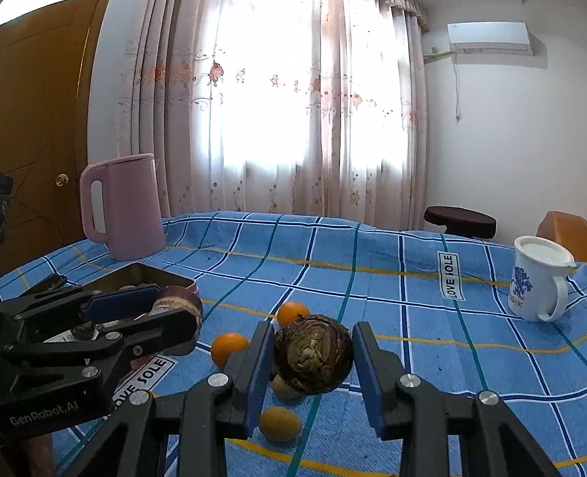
Query: For my depth test, please say which of the dark round brown fruit at (313, 354) and the spot at pixel (232, 401) is the farther object.
Result: the dark round brown fruit at (313, 354)
Query: Between the spot at pixel (502, 258) and the dark round brown fruit at (313, 354), how far is it in centimetres?
Result: about 41.4 cm
Query: Please determine whether the spot at pixel (285, 70) is closer to the camera than the spot at pixel (248, 275).
Result: nope
Query: Is the gap between the camera and the spot at pixel (217, 69) smaller than 220 cm?
Result: yep
Query: depth of the spot at pixel (418, 116)
Use centimetres.
Result: about 205.4 cm
Query: dist the spot at pixel (217, 69) to the spot at pixel (248, 275) in centimetres?
Result: about 109.7 cm
Query: Could you figure out which of the spot at pixel (285, 136) and the spot at pixel (502, 258) is farther away?
Result: the spot at pixel (285, 136)
